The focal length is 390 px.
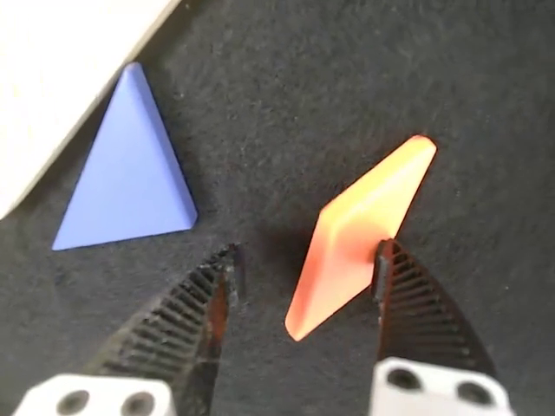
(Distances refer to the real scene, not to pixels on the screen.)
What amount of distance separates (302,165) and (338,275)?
3.5 cm

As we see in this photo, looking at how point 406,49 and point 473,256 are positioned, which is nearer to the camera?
point 406,49

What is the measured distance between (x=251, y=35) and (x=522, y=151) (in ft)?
0.254

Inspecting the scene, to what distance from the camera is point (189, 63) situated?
0.101 m

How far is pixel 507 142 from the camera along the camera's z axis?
105 mm

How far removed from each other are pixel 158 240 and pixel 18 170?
4.4cm

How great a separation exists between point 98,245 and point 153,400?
0.233 ft

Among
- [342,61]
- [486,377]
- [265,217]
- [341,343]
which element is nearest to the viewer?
[486,377]

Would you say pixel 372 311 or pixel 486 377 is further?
pixel 372 311

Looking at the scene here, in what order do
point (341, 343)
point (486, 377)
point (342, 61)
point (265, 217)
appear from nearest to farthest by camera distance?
point (486, 377) → point (342, 61) → point (265, 217) → point (341, 343)

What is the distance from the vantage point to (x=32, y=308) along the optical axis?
0.485 ft

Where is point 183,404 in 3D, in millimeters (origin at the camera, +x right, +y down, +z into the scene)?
(-18, 40, 78)

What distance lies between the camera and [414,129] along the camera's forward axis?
0.105 metres

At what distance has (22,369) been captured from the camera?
16.7 centimetres

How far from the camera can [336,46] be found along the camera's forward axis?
9.7 cm

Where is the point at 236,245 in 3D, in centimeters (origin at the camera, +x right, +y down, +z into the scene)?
(-1.1, 1.4, 12.3)

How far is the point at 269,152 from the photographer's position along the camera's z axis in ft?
0.364

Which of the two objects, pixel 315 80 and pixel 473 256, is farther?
pixel 473 256

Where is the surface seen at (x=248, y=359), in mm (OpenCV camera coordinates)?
(-9, 61, 152)

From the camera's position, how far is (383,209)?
11.1 centimetres

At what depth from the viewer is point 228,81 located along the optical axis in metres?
0.102

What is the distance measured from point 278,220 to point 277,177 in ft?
0.048
